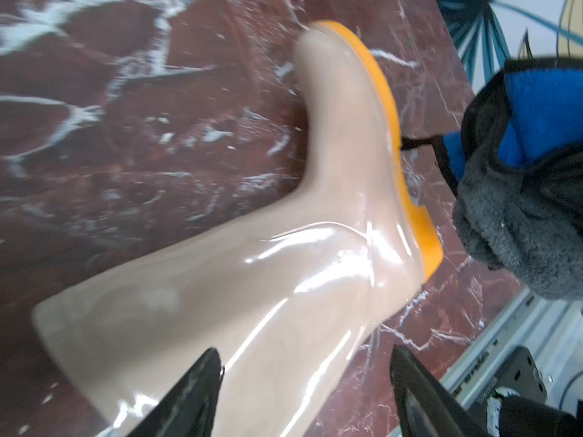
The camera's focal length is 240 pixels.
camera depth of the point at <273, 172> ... 0.238 meters.
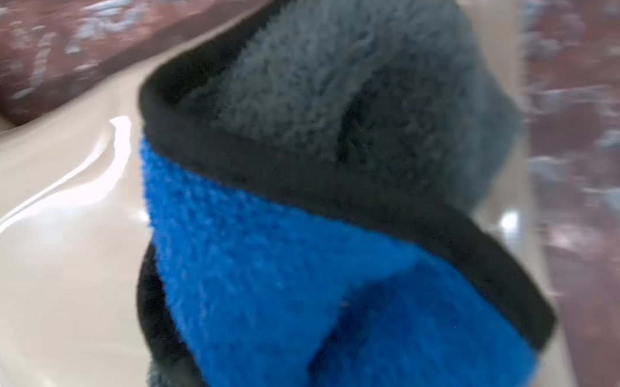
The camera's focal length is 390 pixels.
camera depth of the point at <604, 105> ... 0.121 meters.
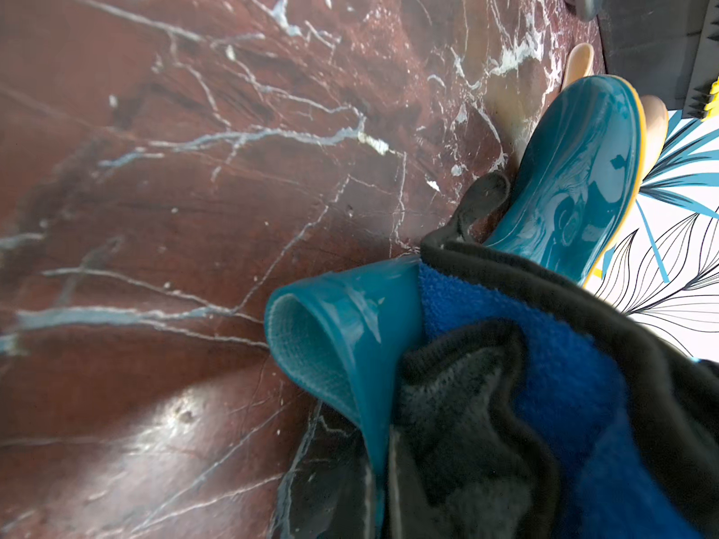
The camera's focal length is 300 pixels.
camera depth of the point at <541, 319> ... 0.076 meters.
